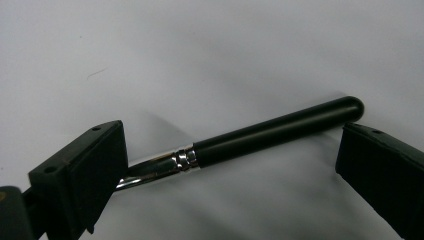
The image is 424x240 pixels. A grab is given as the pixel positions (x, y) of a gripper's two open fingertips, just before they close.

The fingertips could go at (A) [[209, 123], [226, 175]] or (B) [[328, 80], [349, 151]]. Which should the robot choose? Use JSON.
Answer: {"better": "A", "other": "off_balance"}

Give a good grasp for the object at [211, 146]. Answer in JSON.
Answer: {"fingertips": [[226, 107], [249, 179]]}

